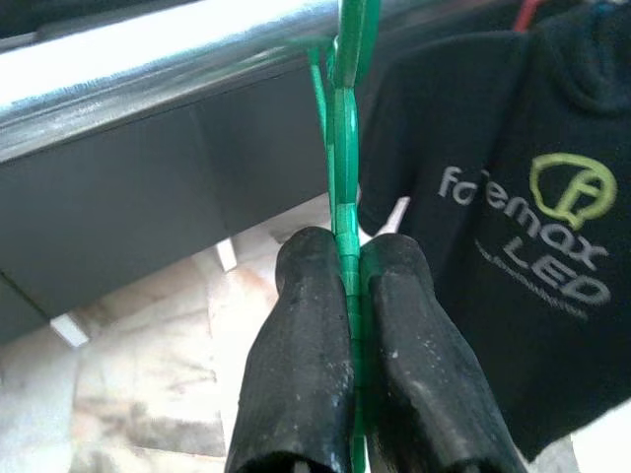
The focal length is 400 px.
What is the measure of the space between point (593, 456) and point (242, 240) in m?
0.930

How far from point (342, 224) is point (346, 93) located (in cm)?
3.2

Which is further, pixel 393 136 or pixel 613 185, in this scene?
pixel 393 136

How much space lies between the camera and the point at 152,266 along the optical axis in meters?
0.815

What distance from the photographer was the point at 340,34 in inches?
3.30

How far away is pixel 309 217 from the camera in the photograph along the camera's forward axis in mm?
1200

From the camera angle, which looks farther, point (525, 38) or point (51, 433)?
point (51, 433)

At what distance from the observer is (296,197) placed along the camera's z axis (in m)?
0.927

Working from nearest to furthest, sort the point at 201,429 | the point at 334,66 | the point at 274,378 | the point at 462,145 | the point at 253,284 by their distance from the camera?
the point at 274,378, the point at 334,66, the point at 462,145, the point at 201,429, the point at 253,284

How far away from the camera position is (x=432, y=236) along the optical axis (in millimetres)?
467

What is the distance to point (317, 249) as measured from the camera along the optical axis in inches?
3.38

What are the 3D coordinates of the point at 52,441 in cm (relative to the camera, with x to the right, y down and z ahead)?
(-53.8, 42.5, 80.8)

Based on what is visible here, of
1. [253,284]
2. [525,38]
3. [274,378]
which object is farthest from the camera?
[253,284]

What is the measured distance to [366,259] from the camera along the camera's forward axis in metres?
0.090

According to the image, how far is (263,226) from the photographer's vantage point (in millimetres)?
1179

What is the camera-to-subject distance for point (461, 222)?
17.15 inches

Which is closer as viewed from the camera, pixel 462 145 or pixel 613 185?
pixel 613 185

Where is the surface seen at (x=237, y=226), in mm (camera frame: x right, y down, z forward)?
(-172, -20, 879)

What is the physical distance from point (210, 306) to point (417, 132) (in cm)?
75.0

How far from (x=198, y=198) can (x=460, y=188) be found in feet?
1.722

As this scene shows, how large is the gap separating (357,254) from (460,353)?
0.039 m

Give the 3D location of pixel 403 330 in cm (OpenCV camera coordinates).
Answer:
(1.4, 1.5, 6.3)

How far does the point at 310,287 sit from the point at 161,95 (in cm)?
7.0
